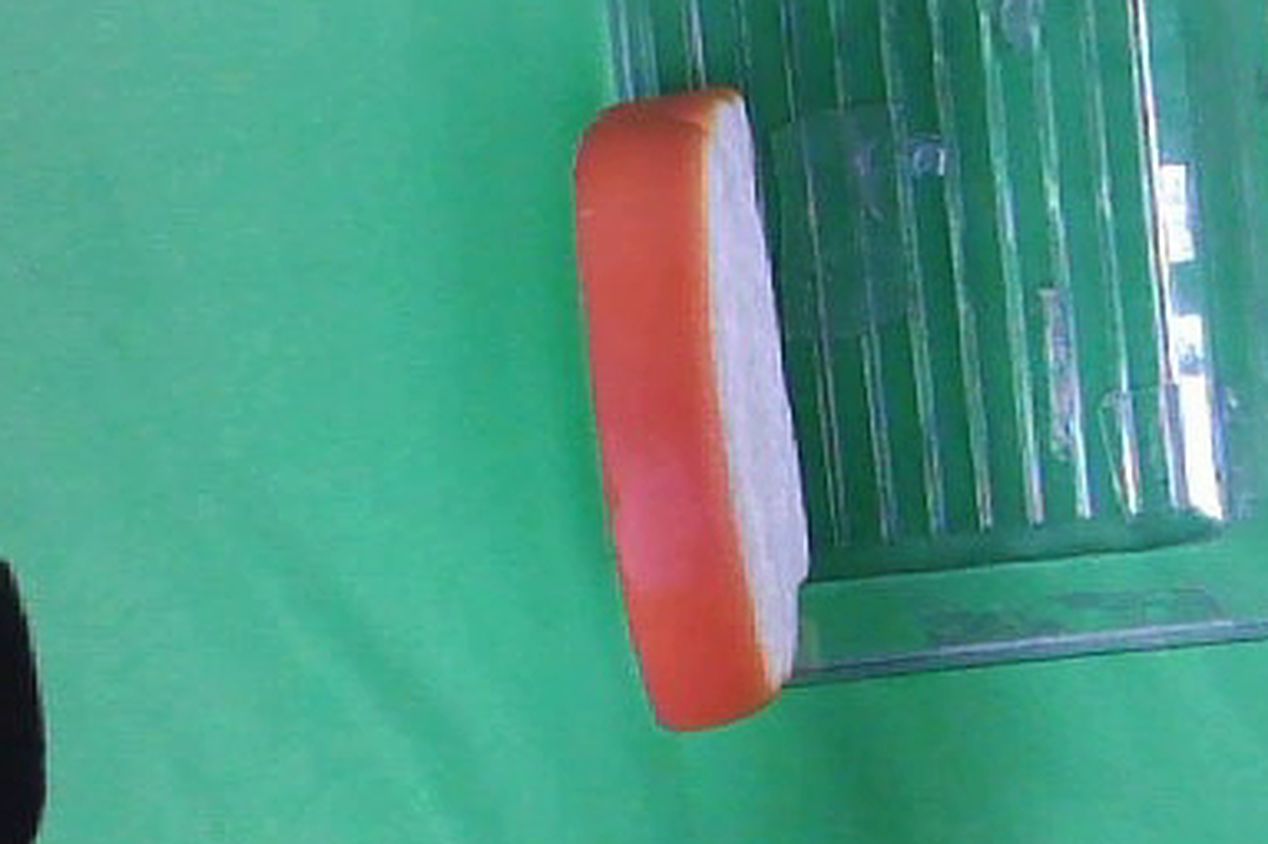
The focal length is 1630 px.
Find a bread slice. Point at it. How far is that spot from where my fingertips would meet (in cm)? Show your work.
Where the fingertips would meet: at (694, 664), depth ≈ 12.1 cm
Bread slice: at (696, 455), depth ≈ 23.9 cm
Ahead = object depth - fingertip depth = 23.9 - 12.1 = 11.8 cm
Right of the fingertips ≈ 0.0 cm
Down from the fingertips ≈ 0.0 cm
Straight-line distance = √(ahead² + right² + down²) = √(11.8² + 0.0² + 0.0²) = 11.8 cm
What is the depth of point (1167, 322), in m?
0.364
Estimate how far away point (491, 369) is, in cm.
36.1
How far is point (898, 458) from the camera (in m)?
0.364
